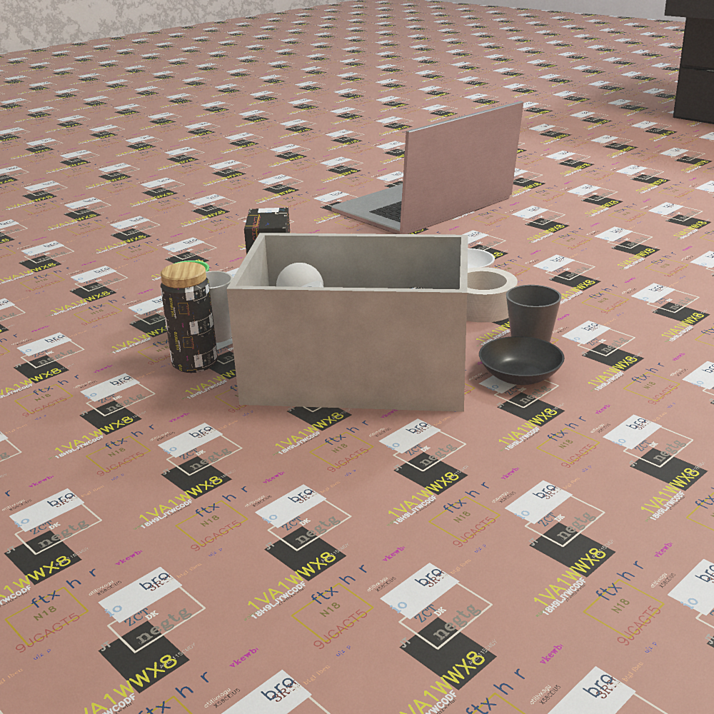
Wider than 0.05 metres? I mean the jar at (188, 317). Return JSON.
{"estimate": true}
Report the depth value at the cup at (533, 316). Give it in meters. A rough figure will do. Return JSON.
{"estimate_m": 1.3}
Depth to the roll of tape at (488, 300), please. Give it in meters. A rough figure will do. Return JSON.
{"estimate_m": 1.4}
